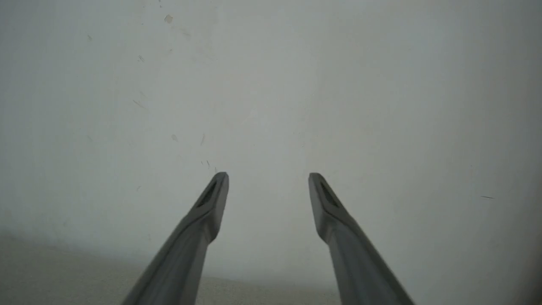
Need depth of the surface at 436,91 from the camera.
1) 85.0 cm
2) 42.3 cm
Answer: 2
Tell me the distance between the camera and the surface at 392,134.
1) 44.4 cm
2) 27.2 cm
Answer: 1
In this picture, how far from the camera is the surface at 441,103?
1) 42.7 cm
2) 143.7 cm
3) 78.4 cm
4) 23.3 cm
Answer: 1
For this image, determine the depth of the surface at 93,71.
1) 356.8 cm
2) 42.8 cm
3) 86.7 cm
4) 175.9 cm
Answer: 2
